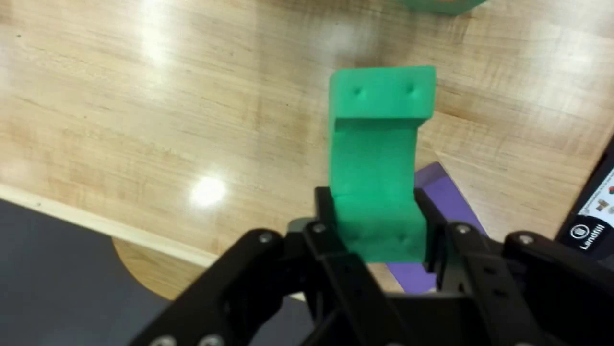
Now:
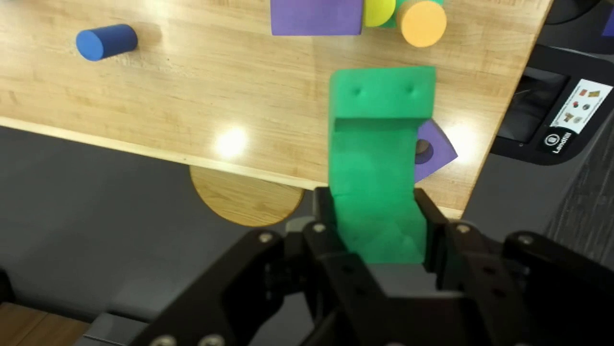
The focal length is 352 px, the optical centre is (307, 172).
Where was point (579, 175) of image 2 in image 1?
hidden
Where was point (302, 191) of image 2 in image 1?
hidden
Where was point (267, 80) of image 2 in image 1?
[178, 88]
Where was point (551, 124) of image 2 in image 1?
[580, 211]
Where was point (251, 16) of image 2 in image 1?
out of view
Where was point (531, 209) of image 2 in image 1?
hidden
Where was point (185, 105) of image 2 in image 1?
[44, 114]
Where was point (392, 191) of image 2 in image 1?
moved
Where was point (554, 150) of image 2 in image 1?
[582, 245]
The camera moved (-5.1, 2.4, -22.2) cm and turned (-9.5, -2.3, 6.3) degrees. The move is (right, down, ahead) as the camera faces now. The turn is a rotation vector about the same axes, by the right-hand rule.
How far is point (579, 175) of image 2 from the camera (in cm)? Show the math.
Match in image 1: hidden, so can't triangulate
Depth by eye ≈ 153.5 cm
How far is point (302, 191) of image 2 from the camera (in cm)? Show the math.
Match in image 1: hidden, so can't triangulate
Depth by eye ≈ 96.9 cm
